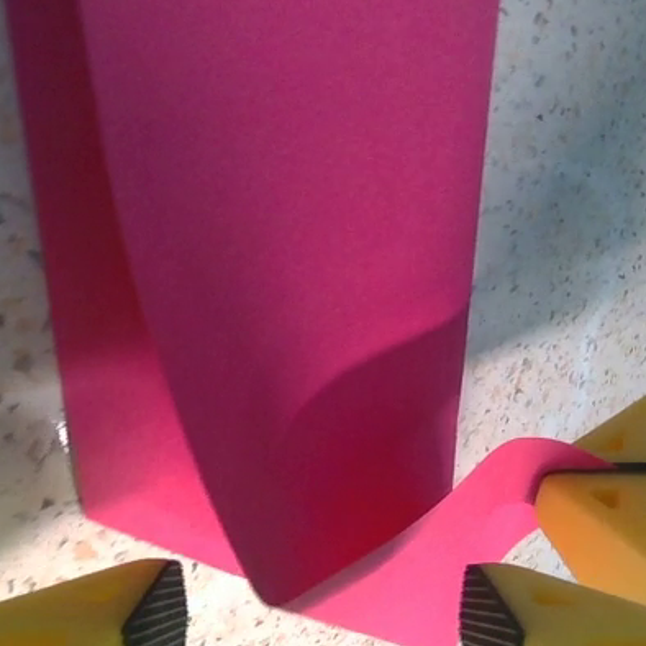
Q1. need to line the fingers up with the paper at (254,136), which way, left or right?
A1. Left.

Q2. Forward gap along the tool axis between gripper tips and the paper at (254,136)?
A2. 0.036 meters.

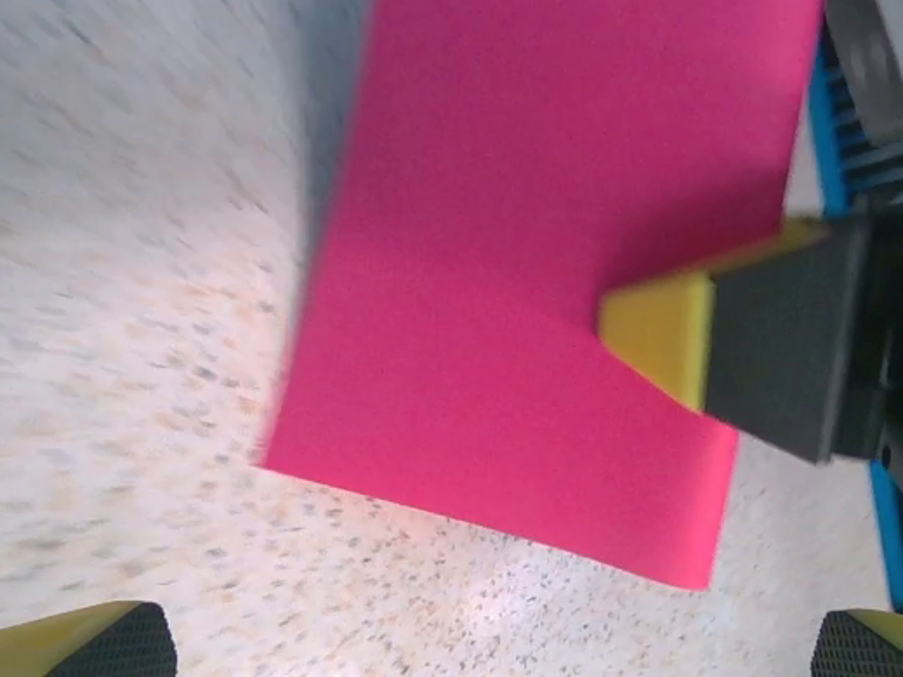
Q3. need to line the fingers up with the pink paper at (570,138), which way, left or right?
A3. Right.

Q4. Forward gap along the tool axis between gripper tips and the pink paper?
A4. 0.132 meters.

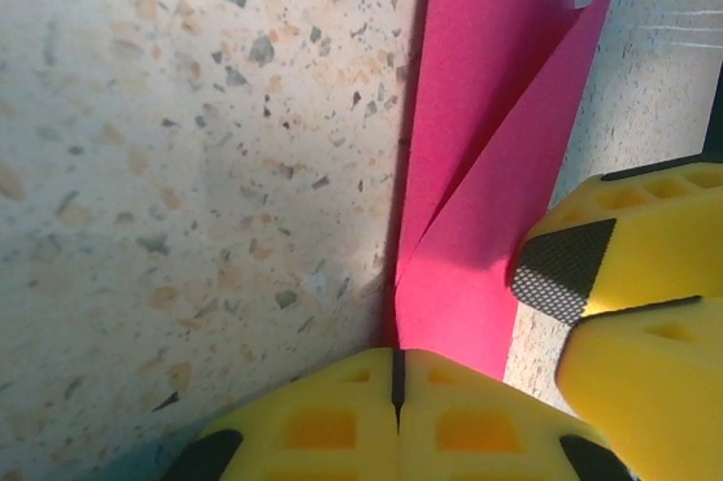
Q5. need to line the fingers up with the paper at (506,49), which way, left or right?
A5. Right.

Q6. Forward gap along the tool axis between gripper tips and the paper?
A6. 0.042 meters.

